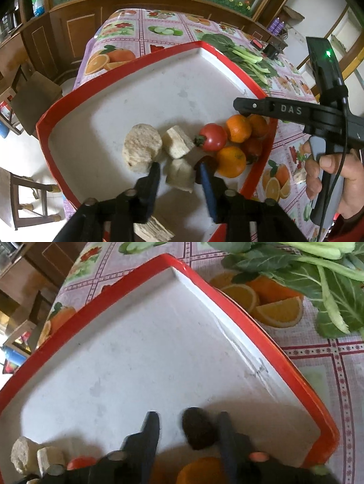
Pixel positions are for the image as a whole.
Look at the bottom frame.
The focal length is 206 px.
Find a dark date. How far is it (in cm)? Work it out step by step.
Position in the image: (199, 432)
Endpoints: (191, 407), (208, 448)
Size in the image = sqrt((208 - 191)**2 + (448 - 407)**2) = 44 px
Physical size ~ 2.7 cm
Depth = focal length * physical size / size in the image = 206 * 2.7 / 44 = 12.6 cm
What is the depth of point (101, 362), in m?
0.173
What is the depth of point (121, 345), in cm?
17.4
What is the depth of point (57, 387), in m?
0.177
